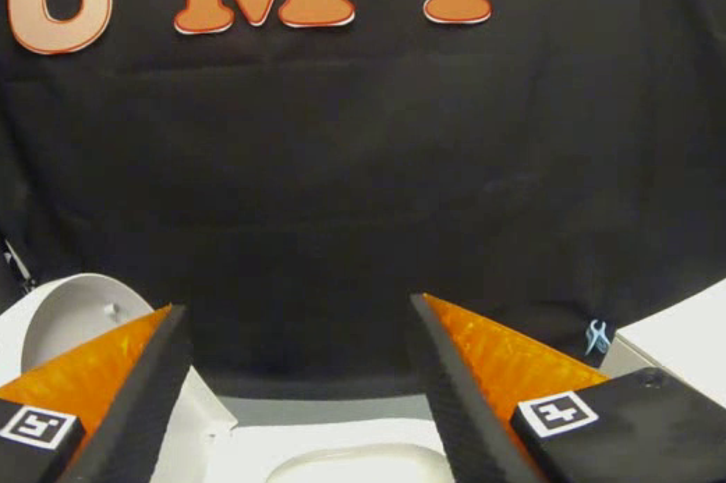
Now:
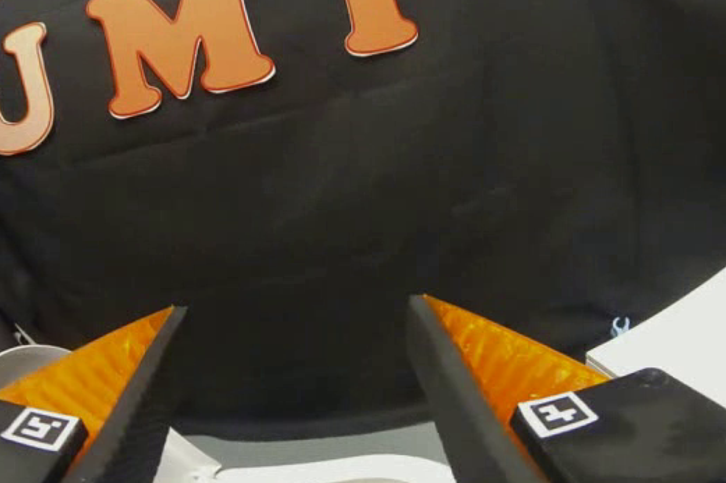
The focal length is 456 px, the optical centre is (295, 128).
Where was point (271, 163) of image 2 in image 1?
[327, 108]
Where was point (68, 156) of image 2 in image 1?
[115, 64]
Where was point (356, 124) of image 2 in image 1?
[416, 86]
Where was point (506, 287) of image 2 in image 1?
[510, 270]
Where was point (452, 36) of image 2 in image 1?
[519, 23]
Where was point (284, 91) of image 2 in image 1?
[356, 38]
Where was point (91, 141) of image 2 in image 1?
[145, 52]
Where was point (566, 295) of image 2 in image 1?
[559, 290]
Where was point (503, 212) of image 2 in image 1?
[526, 197]
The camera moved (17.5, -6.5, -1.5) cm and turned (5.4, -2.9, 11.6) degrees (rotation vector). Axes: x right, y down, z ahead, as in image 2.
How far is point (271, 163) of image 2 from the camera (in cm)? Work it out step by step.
Match in image 1: (327, 108)
Lens distortion: small
Corrected for the turn = (327, 108) rotated by (-5.4, 2.9, -11.6) degrees = (350, 142)
Disparity in x = 350 - 271 = 79 px
Pixels from centre = 350 - 295 = 55 px
Depth = (focal length * move right - pixels from centre * move ahead) / disparity = (456 * 17.5 - 55 * (-1.5)) / 79 = (7980 - (-82.5)) / 79 = 8062.5 / 79 = 102.1 cm
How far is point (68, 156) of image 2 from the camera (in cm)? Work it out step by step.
Match in image 1: (115, 64)
Lens distortion: too large to triangulate
Depth ~ 100.7 cm
